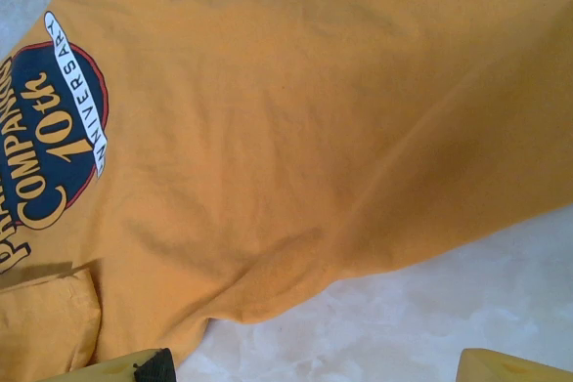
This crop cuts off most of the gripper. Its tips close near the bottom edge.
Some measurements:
1. Forward distance along the approach axis, fingertips to the orange cloth at column 298, row 138 (millimetres)? A rough figure will do. Reply in plain English.
The forward offset of the orange cloth at column 298, row 138 from the gripper's fingertips along the approach axis is 153 mm.
2. What planar nudge makes the fingers point straight at the orange cloth at column 298, row 138 (millimetres)? A rough figure will do. Reply in plain English.
To face the orange cloth at column 298, row 138 head-on, the hand should translate 8 mm to the left and 20 mm up.
